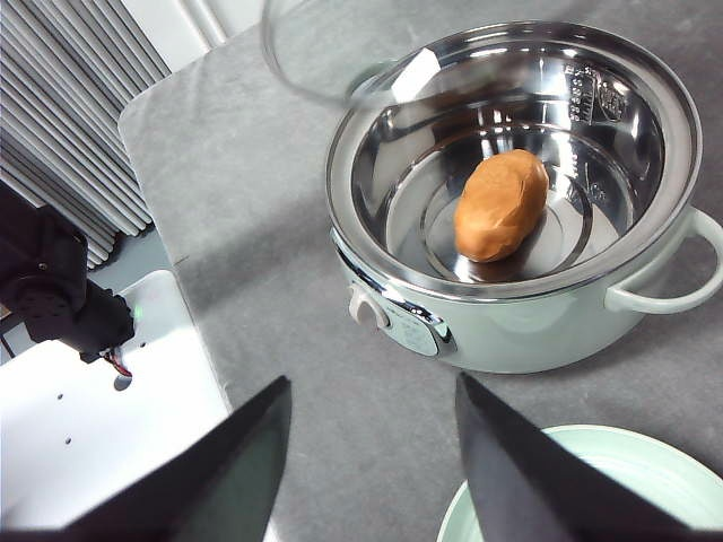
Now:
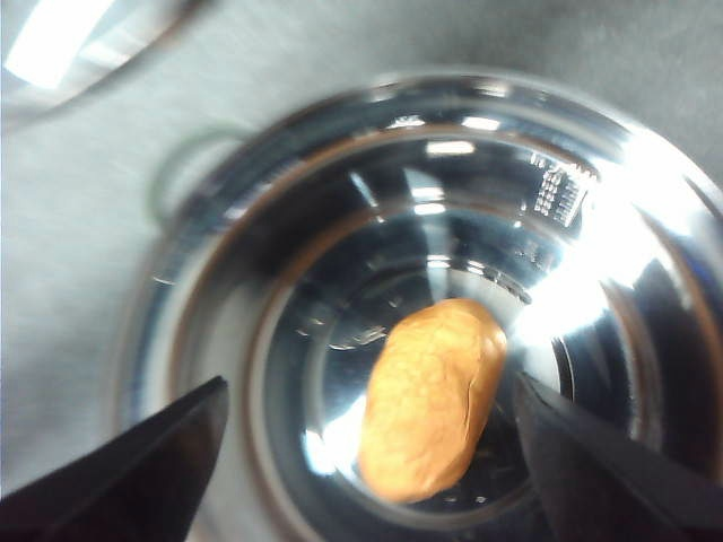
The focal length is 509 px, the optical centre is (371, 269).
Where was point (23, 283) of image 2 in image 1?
[235, 201]
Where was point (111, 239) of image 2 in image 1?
[294, 176]
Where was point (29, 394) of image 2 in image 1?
[233, 259]
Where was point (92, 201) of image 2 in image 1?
[284, 157]
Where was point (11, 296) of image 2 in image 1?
[227, 207]
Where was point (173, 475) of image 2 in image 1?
on the gripper
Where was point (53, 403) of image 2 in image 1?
[248, 264]
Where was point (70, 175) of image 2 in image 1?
[271, 144]
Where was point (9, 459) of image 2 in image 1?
[215, 295]
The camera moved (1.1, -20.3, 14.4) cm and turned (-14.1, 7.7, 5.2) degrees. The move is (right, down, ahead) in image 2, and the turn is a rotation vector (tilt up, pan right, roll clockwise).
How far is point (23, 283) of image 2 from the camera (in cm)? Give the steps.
In image 1: (235, 201)
Lens distortion: small
With the camera's turn undone = (235, 201) rotated by (14.1, -7.7, -5.2) degrees = (134, 77)
Shift in y = 77 − 283 = -206 px
Pixels from centre = 77 − 269 = -192 px
Depth = (focal length × move down − pixels from centre × move ahead) / shift = (509 × (-20.3) − (-192) × 14.4) / (-206) = (-10332.7 − (-2764.8)) / (-206) = -7567.9 / (-206) = 36.7 cm
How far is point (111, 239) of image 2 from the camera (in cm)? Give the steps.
In image 1: (294, 176)
Lens distortion: small
With the camera's turn undone = (294, 176) rotated by (14.1, -7.7, -5.2) degrees = (197, 44)
Shift in y = 44 − 239 = -195 px
Pixels from centre = 44 − 269 = -225 px
Depth = (focal length × move down − pixels from centre × move ahead) / shift = (509 × (-20.3) − (-225) × 14.4) / (-195) = (-10332.7 − (-3240)) / (-195) = -7092.7 / (-195) = 36.4 cm
